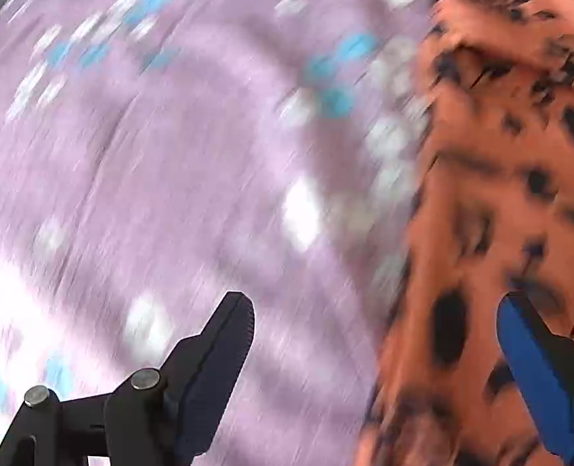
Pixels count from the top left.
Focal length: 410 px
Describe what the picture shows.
A blurry view of orange fabric with black markings lying on a pale purple cloth with white and blue patches, with gripper fingers at the bottom edge.
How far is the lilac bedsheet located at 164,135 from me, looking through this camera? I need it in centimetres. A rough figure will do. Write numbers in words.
twenty-one centimetres
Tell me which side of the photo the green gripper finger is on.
No finger is green; one is black, on the left, and one is blue, on the right.
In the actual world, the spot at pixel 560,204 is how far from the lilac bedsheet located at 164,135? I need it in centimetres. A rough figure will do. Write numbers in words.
twenty-one centimetres
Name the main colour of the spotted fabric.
Orange with black markings
